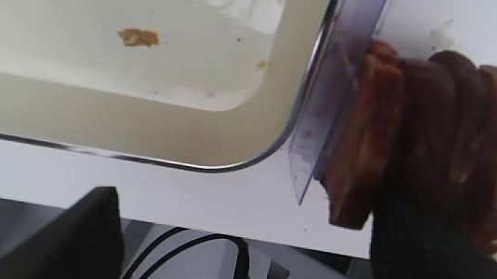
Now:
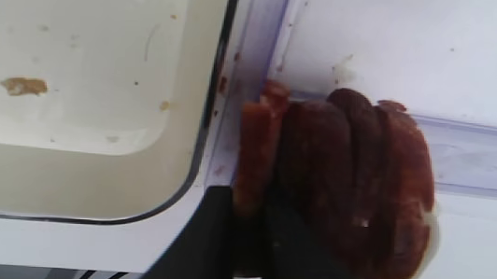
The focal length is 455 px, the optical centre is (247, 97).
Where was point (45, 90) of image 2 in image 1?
[156, 42]
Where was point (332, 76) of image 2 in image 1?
[429, 42]
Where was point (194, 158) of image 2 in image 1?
[294, 111]
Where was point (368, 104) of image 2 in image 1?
[472, 65]
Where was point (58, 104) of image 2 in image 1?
[165, 57]
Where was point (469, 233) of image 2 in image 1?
out of view
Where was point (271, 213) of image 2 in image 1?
on the gripper
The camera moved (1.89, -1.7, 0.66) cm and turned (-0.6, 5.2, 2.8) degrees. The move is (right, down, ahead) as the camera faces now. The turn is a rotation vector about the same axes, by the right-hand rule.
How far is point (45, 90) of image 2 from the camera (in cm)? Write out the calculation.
In image 1: (156, 42)
Lens distortion: small
With the camera's turn undone = (156, 42) rotated by (0.6, -5.2, -2.8) degrees = (109, 41)
Parallax in x = 109 - 45 = 64 px
Pixels from centre = 109 - 247 = -138 px
Depth = (focal length · move right - pixels from centre · move ahead) / parallax = (455 · 1.89 - (-138) · 0.66) / 64 = (859.95 - (-91.08)) / 64 = 951.03 / 64 = 14.9 cm
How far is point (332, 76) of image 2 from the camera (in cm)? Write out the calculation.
In image 1: (429, 42)
Lens distortion: small
With the camera's turn undone = (429, 42) rotated by (0.6, -5.2, -2.8) degrees = (380, 31)
Parallax in x = 380 - 332 = 48 px
Pixels from centre = 380 - 247 = 133 px
Depth = (focal length · move right - pixels from centre · move ahead) / parallax = (455 · 1.89 - 133 · 0.66) / 48 = (859.95 - 87.78) / 48 = 772.17 / 48 = 16.1 cm
